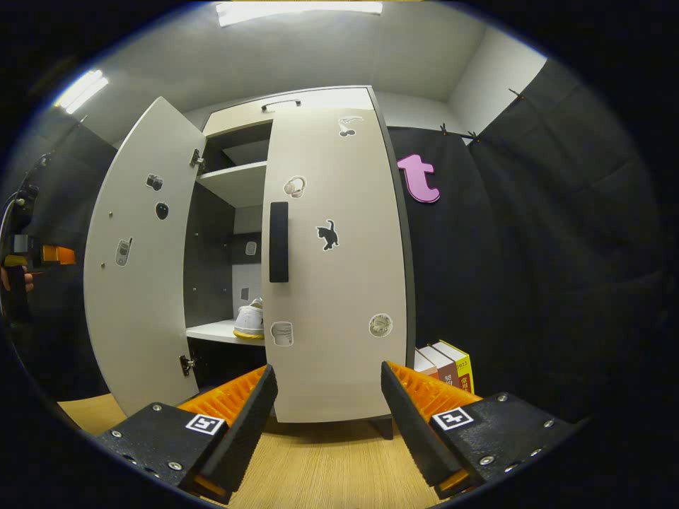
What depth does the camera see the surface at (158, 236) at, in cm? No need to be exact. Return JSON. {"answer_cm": 36}
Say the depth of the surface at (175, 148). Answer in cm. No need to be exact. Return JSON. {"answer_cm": 38}
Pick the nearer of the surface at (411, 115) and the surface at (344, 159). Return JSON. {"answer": "surface at (344, 159)"}
